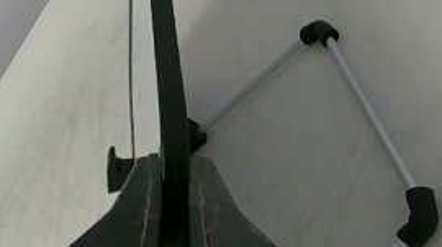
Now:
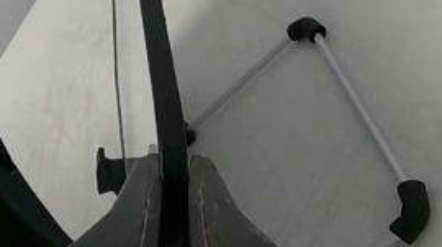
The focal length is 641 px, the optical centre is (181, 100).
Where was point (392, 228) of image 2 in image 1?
[399, 234]
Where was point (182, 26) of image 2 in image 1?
[193, 26]
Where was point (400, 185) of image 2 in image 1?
[408, 192]
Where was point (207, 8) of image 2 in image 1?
[219, 9]
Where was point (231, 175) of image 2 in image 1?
[243, 176]
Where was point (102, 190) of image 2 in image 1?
[111, 189]
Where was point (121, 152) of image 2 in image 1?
[132, 152]
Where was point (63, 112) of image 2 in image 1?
[76, 112]
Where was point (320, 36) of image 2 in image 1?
[332, 40]
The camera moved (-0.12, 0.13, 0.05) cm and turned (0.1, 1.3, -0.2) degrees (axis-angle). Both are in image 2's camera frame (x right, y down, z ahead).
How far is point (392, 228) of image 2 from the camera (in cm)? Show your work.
Match in image 1: (399, 234)
Lens distortion: small
Corrected for the turn = (399, 234) rotated by (-0.1, -1.3, 0.2) degrees = (383, 235)
Disparity in x = 383 - 392 = -9 px, too small to triangulate
Depth ≈ 25.8 cm
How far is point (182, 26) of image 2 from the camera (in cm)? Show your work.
Match in image 1: (193, 26)
Lens distortion: small
Corrected for the turn = (193, 26) rotated by (-0.1, -1.3, 0.2) degrees = (179, 27)
Disparity in x = 179 - 182 = -3 px, too small to triangulate
Depth ≈ 48.4 cm
